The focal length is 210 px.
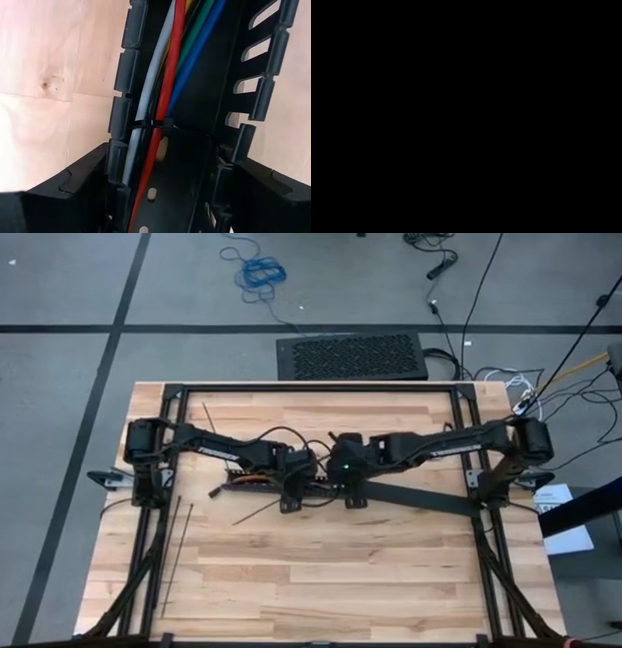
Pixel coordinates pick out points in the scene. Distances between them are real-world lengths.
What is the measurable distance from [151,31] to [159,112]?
35 mm

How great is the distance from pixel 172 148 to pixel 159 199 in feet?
0.085

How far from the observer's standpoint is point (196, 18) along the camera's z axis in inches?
3.67

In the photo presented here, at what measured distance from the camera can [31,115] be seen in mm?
93

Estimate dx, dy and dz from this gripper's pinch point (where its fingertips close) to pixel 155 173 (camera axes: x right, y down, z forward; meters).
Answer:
(-0.004, 0.007, -0.009)

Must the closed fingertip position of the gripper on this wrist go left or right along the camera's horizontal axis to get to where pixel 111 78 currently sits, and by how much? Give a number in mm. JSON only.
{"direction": "left", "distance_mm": 24}

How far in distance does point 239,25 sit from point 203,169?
68 millimetres

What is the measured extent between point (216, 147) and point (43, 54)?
0.292 ft

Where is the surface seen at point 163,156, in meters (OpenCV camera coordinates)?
(0.004, 0.019, 0.100)

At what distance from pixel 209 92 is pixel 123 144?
0.050m

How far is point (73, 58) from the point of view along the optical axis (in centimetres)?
9.1

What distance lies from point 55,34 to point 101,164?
60 millimetres

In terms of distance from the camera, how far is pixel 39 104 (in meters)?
0.092

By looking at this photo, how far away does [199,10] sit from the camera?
0.094 m

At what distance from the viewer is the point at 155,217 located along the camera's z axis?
4.02 inches

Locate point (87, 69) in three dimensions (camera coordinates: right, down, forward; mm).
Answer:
(-30, -21, 92)

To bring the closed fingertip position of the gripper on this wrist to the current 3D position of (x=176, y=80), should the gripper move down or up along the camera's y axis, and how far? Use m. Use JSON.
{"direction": "up", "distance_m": 0.036}

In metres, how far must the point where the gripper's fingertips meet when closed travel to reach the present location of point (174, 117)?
0.023

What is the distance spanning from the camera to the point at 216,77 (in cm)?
9.9

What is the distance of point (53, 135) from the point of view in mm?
94

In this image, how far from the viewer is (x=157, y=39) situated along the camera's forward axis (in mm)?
91

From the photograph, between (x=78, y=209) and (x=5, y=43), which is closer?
(x=78, y=209)

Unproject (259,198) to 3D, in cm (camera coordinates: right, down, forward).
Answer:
(3.4, 2.7, 6.9)

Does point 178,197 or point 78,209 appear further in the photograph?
point 178,197
